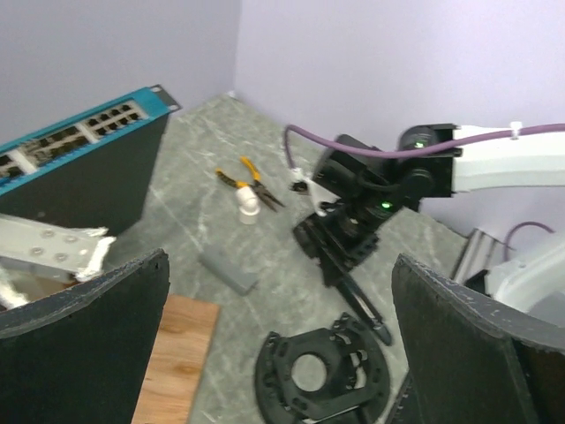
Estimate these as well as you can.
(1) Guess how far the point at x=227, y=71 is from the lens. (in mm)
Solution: Roughly 975 mm.
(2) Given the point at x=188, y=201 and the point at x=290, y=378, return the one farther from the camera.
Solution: The point at x=188, y=201.
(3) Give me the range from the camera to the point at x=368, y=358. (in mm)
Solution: Roughly 301 mm.
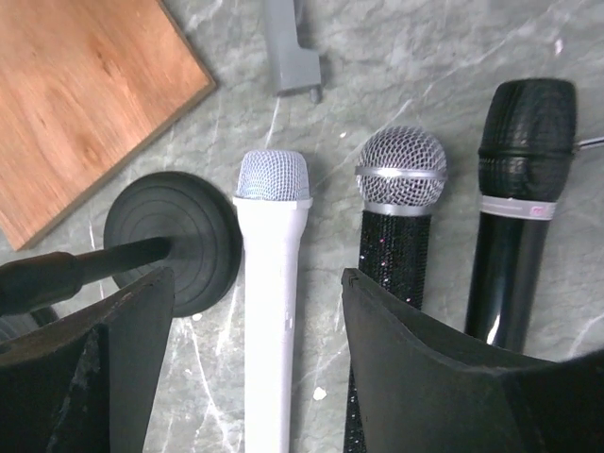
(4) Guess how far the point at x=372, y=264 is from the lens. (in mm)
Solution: Roughly 243 mm.
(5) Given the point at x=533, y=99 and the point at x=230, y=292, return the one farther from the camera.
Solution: The point at x=230, y=292.
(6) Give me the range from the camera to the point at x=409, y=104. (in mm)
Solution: Roughly 262 mm.
